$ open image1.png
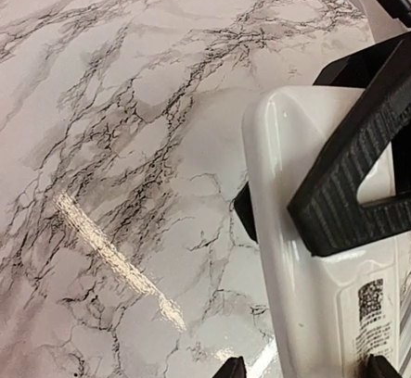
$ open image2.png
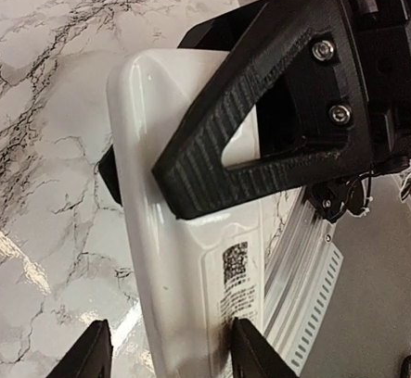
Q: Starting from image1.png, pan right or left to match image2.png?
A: right
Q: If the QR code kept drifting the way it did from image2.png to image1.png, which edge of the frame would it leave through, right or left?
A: right
